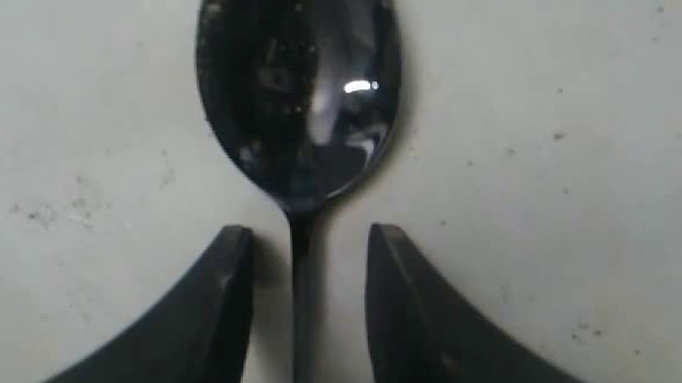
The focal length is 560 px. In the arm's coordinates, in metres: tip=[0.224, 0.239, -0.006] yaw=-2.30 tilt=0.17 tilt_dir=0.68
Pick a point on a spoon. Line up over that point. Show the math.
Spoon: at (298, 59)
Where the gripper would land: (312, 260)
Offset right in the picture ≈ -0.004 m
Offset up in the picture ≈ 0.045 m
Picture right, in the arm's axes = (cos(yaw), sin(yaw)) = (cos(-2.30), sin(-2.30)) = (-0.666, -0.746)
Picture up, in the arm's axes = (-sin(yaw), cos(yaw)) = (0.746, -0.666)
Move = offset right × picture right + offset up × picture up = -0.004 × (-0.666, -0.746) + 0.045 × (0.746, -0.666) = (0.036, -0.027) m
Goal = tip + move = (0.224, 0.239) + (0.036, -0.027) = (0.260, 0.212) m
Length of the move = √(0.036² + (-0.027)²) = 0.045 m
Lined up already (within 0.02 m)? 0.045 ≥ 0.02, so no
